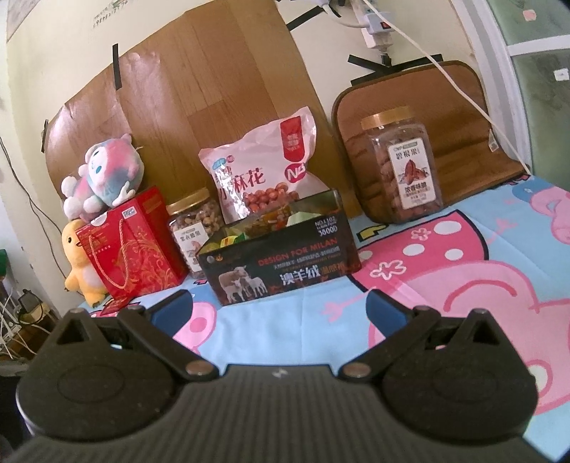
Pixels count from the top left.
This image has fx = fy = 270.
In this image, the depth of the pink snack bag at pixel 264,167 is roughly 46.6 cm.
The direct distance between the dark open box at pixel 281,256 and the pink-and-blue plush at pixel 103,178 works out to 39.8 cm.
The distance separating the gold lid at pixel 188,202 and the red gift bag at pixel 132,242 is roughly 15.0 cm.
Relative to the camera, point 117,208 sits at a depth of 44.7 cm.
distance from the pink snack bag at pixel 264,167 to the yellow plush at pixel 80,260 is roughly 49.0 cm
